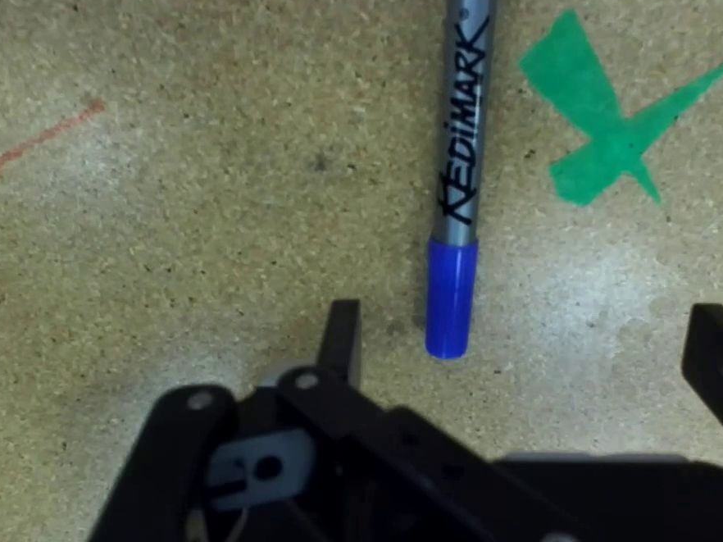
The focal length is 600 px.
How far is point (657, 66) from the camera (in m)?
0.197
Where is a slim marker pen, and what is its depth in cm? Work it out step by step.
Location: (461, 133)
Opposite edges: (442, 153), (482, 156)
Apparent size = sqrt((482 - 442)^2 + (156 - 153)^2) = 40 px
Actual size ≈ 1.2 cm
Depth = focal length * actual size / apparent size = 600 * 1.2 / 40 = 18.0 cm
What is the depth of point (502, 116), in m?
0.200
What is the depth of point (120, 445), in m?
0.243
